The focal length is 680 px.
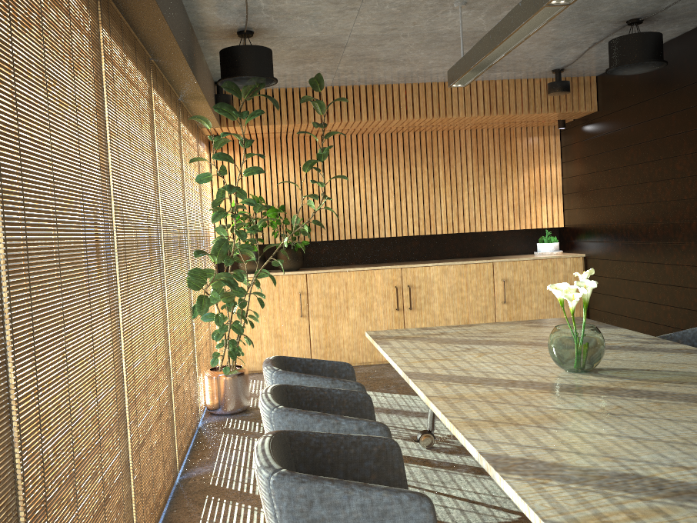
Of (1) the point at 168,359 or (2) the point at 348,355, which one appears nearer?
(1) the point at 168,359

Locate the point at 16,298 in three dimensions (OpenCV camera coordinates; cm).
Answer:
(-104, 12, 211)

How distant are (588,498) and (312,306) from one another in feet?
22.4

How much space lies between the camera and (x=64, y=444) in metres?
2.48

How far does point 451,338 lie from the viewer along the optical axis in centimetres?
498

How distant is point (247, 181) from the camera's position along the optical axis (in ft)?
30.8

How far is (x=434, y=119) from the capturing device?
8.40 m

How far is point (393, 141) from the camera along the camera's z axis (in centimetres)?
940

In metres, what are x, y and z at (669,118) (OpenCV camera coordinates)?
(3.27, -1.46, 7.02)

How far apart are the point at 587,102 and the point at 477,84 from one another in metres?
1.40

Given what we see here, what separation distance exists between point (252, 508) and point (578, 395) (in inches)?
90.2

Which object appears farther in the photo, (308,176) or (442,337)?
(308,176)

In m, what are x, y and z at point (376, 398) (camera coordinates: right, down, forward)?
(0.29, 1.42, 7.12)

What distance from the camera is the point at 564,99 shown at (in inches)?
333

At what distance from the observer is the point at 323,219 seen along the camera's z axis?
9.34 m

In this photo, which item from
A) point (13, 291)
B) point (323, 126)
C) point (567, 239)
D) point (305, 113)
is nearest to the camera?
point (13, 291)

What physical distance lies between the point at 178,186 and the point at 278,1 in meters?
1.81

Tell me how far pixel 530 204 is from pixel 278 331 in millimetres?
3968

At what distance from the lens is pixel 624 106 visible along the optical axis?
310 inches

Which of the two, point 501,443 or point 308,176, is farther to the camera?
point 308,176

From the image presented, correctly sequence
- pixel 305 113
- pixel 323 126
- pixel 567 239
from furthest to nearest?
pixel 567 239, pixel 305 113, pixel 323 126

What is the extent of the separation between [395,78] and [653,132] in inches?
113

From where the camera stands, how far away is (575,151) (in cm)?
919
